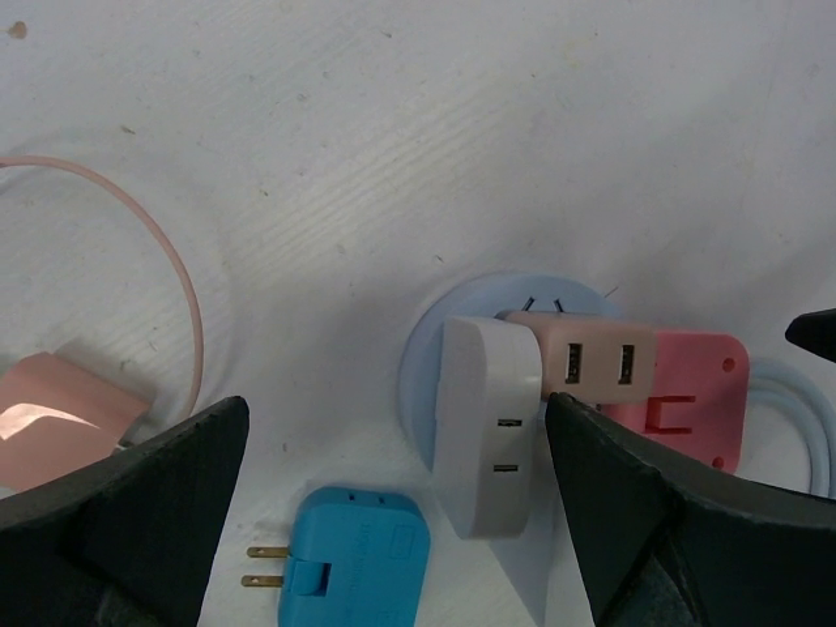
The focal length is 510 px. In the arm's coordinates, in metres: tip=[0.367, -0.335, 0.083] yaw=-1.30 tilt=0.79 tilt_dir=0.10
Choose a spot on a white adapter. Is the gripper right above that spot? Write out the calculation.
White adapter: at (486, 423)
Spot straight below the gripper: (377, 364)
Error right in the picture ~ 0.022 m
Error up in the picture ~ -0.003 m
Picture right, in the arm's axes = (cos(yaw), sin(yaw)) = (cos(-1.30), sin(-1.30)) = (0.267, -0.964)
Picture up, in the arm's axes = (-sin(yaw), cos(yaw)) = (0.964, 0.267)
Move = error right * picture right + error up * picture up = 0.022 * (0.267, -0.964) + (-0.003) * (0.964, 0.267) = (0.003, -0.022) m
New position = tip + move = (0.367, -0.335) + (0.003, -0.022) = (0.370, -0.357) m
Length of the move = sqrt(0.003**2 + (-0.022)**2) = 0.022 m
Lined up (within 0.02 m)? 0.022 >= 0.02, so no
